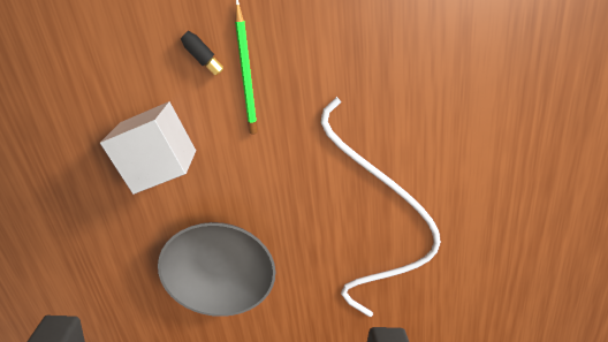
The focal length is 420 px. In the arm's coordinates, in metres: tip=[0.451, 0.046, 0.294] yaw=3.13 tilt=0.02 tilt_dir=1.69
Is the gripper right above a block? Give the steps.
Block: at (150, 147)
Where the gripper would land: (261, 73)
Gap right in the image ≈ -0.091 m
Gap up in the image ≈ -0.055 m
Image right, in the arm's axes = (cos(yaw), sin(yaw)) = (cos(3.13), sin(3.13)) = (-1.000, 0.012)
Image up, in the arm's axes = (-sin(yaw), cos(yaw)) = (-0.012, -1.000)
Move = gap right · image right + gap up · image up = -0.091 · (-1.000, 0.012) + (-0.055) · (-0.012, -1.000) = (0.092, 0.054) m
Target = tip + move = (0.451, 0.046) + (0.092, 0.054) = (0.543, 0.100) m
Length of the move = √(0.092² + 0.054²) = 0.107 m
Lined up (within 0.02 m)? 0.107 ≥ 0.02, so no
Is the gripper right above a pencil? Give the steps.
Pencil: at (245, 70)
Where the gripper would land: (261, 73)
Gap right in the image ≈ -0.014 m
Gap up in the image ≈ 0.003 m
Image right, in the arm's axes = (cos(yaw), sin(yaw)) = (cos(3.13), sin(3.13)) = (-1.000, 0.012)
Image up, in the arm's axes = (-sin(yaw), cos(yaw)) = (-0.012, -1.000)
Move = gap right · image right + gap up · image up = -0.014 · (-1.000, 0.012) + 0.003 · (-0.012, -1.000) = (0.014, -0.003) m
Target = tip + move = (0.451, 0.046) + (0.014, -0.003) = (0.465, 0.043) m
Length of the move = √(0.014² + (-0.003)²) = 0.014 m
Lined up (within 0.02 m)? 0.014 < 0.02, so yes
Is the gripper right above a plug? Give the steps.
Plug: at (200, 52)
Where the gripper would land: (261, 73)
Gap right in the image ≈ -0.052 m
Gap up in the image ≈ 0.018 m
Image right, in the arm's axes = (cos(yaw), sin(yaw)) = (cos(3.13), sin(3.13)) = (-1.000, 0.012)
Image up, in the arm's axes = (-sin(yaw), cos(yaw)) = (-0.012, -1.000)
Move = gap right · image right + gap up · image up = -0.052 · (-1.000, 0.012) + 0.018 · (-0.012, -1.000) = (0.052, -0.019) m
Target = tip + move = (0.451, 0.046) + (0.052, -0.019) = (0.503, 0.027) m
Length of the move = √(0.052² + (-0.019)²) = 0.055 m
Lined up (within 0.02 m)? 0.055 ≥ 0.02, so no
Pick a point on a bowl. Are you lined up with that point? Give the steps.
Bowl: at (217, 270)
Where the gripper would land: (261, 73)
Gap right in the image ≈ -0.044 m
Gap up in the image ≈ -0.224 m
Image right, in the arm's axes = (cos(yaw), sin(yaw)) = (cos(3.13), sin(3.13)) = (-1.000, 0.012)
Image up, in the arm's axes = (-sin(yaw), cos(yaw)) = (-0.012, -1.000)
Move = gap right · image right + gap up · image up = -0.044 · (-1.000, 0.012) + (-0.224) · (-0.012, -1.000) = (0.047, 0.223) m
Target = tip + move = (0.451, 0.046) + (0.047, 0.223) = (0.498, 0.269) m
Length of the move = √(0.047² + 0.223²) = 0.228 m
Lined up (within 0.02 m)? 0.228 ≥ 0.02, so no
